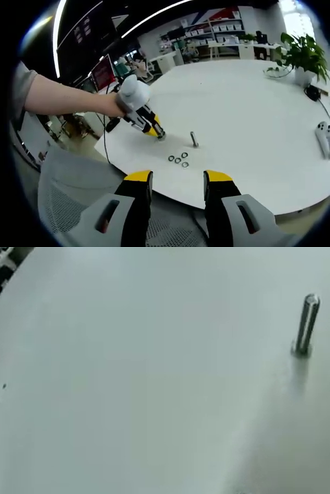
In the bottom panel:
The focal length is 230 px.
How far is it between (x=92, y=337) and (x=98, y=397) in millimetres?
79

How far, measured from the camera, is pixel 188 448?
160 millimetres

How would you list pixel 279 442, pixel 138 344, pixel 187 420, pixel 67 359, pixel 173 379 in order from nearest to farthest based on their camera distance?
1. pixel 279 442
2. pixel 187 420
3. pixel 173 379
4. pixel 138 344
5. pixel 67 359

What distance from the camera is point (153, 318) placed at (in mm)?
232

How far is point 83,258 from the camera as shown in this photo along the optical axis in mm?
403

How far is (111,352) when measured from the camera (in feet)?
0.77

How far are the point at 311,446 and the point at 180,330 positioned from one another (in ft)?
0.48

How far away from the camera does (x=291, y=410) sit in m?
0.14

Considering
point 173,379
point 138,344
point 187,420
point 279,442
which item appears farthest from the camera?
point 138,344

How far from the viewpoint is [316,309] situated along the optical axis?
111 millimetres

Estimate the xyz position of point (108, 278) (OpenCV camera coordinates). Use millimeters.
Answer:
(-89, -132, 311)

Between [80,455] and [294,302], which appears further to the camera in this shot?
[80,455]

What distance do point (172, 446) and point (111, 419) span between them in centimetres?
6.6

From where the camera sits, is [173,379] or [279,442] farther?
[173,379]

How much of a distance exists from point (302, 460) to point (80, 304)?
32.9 centimetres

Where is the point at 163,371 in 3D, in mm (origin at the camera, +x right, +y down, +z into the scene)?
(-1, 1, 198)

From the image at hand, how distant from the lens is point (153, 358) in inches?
8.22

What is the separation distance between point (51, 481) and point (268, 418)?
0.23 m

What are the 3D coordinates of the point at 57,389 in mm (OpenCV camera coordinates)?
(-131, 14, 256)

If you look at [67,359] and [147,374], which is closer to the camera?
[147,374]

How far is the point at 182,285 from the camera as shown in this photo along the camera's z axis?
238mm

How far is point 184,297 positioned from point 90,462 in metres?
0.18

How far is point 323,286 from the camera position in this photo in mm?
174
